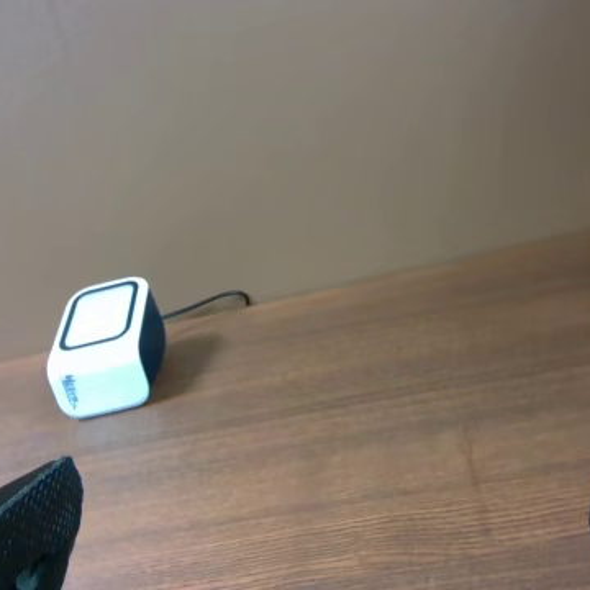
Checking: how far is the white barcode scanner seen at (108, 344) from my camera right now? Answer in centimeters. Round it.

48 centimeters.

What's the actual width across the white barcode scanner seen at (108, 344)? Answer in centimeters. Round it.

11 centimeters.

